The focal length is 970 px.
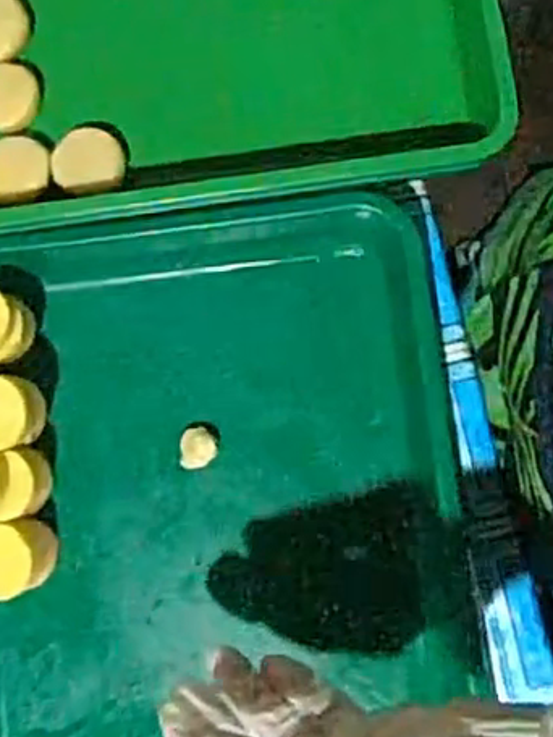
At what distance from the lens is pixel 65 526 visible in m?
0.53

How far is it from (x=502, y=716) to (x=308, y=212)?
0.26 metres

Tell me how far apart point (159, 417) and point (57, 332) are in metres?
0.07

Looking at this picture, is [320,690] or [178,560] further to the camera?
[178,560]

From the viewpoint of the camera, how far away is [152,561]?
53.2 centimetres

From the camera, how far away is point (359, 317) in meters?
0.54

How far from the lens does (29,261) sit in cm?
52.0

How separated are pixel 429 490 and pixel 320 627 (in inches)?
3.59

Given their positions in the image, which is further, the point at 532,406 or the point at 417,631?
the point at 417,631

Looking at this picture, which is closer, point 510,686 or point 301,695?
point 301,695

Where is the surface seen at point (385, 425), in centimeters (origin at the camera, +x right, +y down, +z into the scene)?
(5.9, 3.0, 53.6)

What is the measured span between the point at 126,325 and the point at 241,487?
10.9 centimetres

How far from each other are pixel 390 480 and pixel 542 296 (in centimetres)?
16.4

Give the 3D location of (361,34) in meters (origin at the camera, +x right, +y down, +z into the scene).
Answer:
(0.047, -0.184, 0.517)

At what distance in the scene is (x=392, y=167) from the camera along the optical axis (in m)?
0.49

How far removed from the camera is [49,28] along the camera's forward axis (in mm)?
531

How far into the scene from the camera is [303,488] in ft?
1.75

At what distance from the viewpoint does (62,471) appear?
540 millimetres

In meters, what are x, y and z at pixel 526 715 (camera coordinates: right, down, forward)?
(0.087, 0.119, 0.357)

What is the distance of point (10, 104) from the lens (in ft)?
1.72
